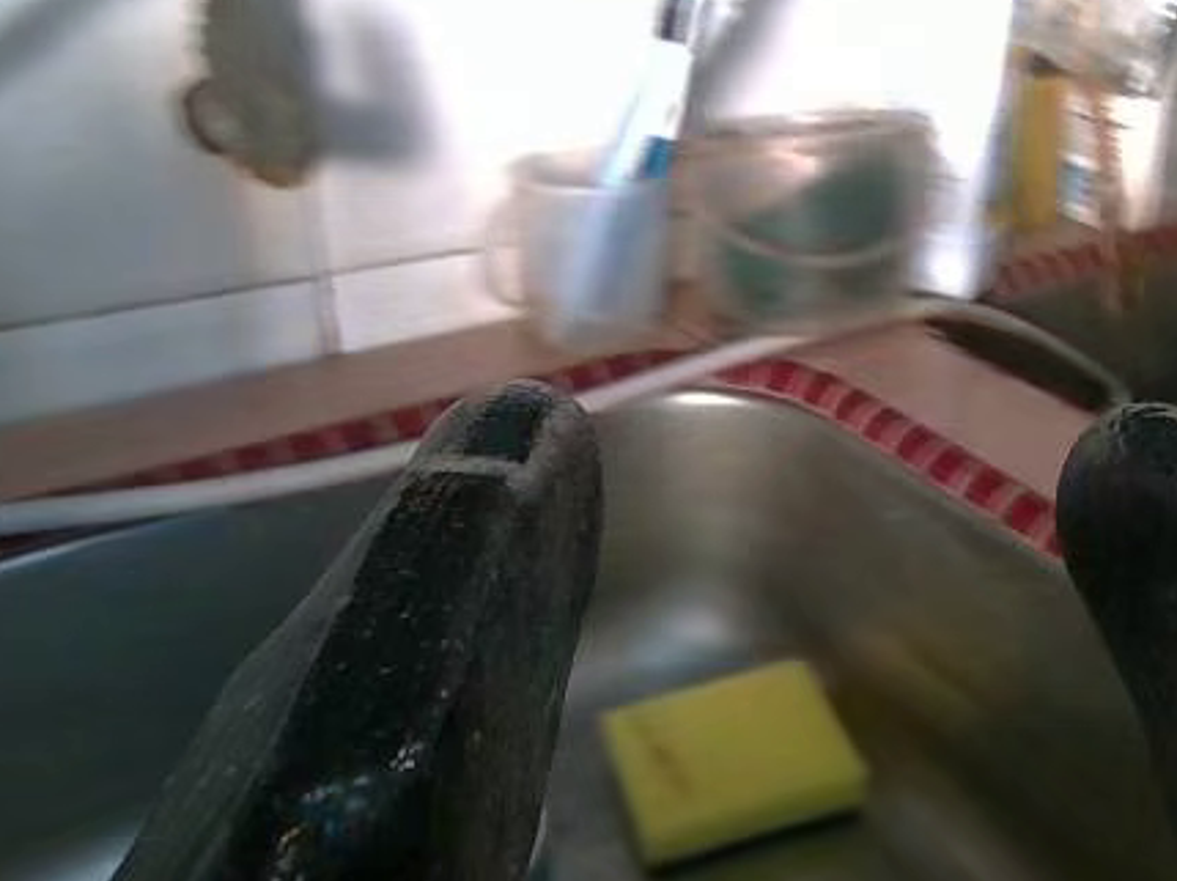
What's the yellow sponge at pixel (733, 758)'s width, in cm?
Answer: 9.4 cm
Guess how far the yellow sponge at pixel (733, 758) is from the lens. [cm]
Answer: 45.8 cm
